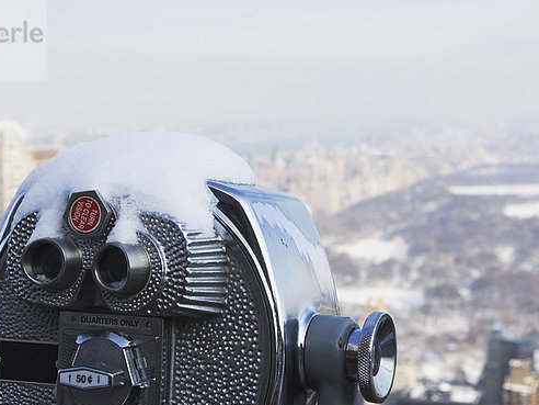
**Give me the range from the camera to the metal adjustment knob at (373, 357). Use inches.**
approx. 46.7in

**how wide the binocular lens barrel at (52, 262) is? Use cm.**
approx. 5.7cm

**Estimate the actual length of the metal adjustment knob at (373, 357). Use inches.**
approx. 3.3in

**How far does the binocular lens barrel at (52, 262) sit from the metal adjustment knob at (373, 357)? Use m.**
approx. 0.320m

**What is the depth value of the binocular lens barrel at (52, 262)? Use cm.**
approx. 123.5cm

